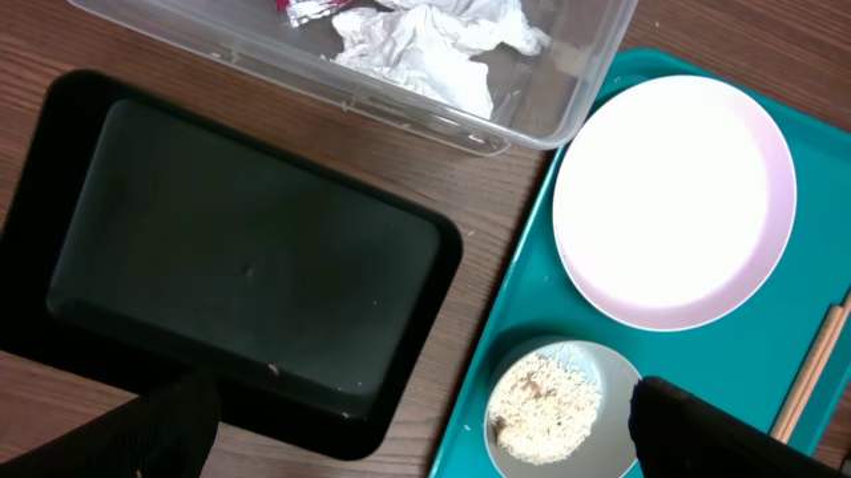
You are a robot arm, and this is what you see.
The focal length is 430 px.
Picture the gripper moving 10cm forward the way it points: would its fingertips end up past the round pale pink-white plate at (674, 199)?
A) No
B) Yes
A)
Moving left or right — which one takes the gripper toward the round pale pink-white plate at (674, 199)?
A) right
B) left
A)
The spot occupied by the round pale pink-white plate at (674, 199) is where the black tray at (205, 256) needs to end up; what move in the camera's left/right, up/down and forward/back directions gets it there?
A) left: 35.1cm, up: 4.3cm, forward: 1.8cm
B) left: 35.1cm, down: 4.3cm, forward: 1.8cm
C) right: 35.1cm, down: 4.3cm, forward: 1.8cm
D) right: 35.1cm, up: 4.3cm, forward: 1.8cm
D)
